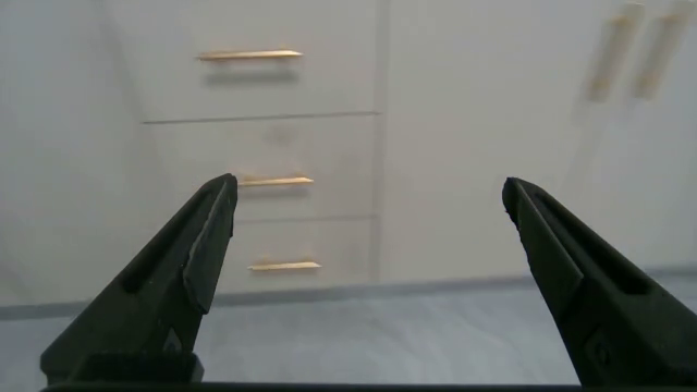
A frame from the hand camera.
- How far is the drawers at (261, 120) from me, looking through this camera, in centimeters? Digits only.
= 65.1
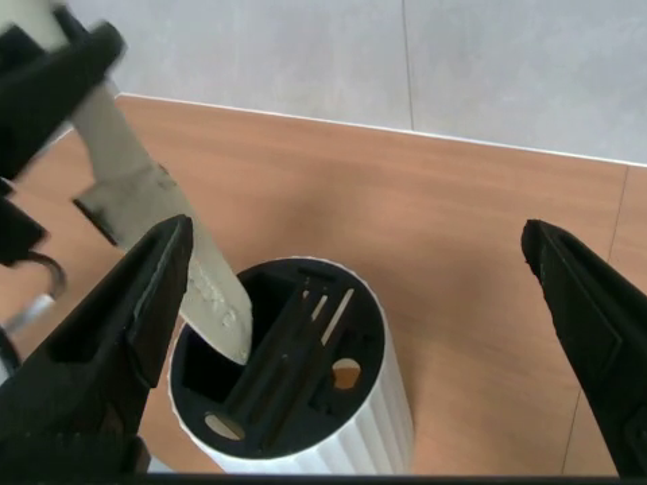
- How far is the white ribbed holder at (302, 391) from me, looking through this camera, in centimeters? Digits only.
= 26.4
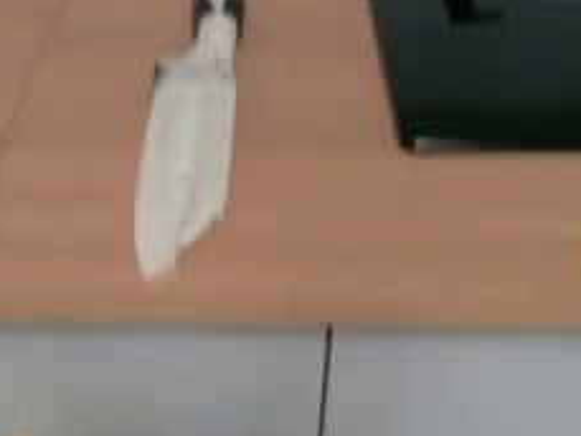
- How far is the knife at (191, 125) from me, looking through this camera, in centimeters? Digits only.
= 37.6
